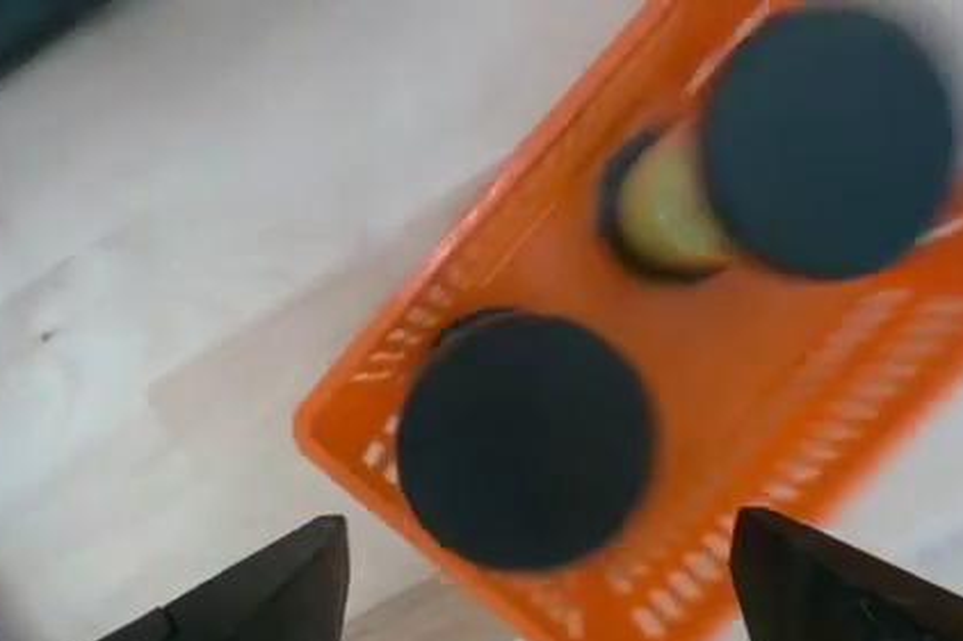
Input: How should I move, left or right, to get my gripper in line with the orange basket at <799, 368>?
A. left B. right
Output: B.
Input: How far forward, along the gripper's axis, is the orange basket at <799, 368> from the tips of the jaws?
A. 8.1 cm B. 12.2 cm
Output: B.
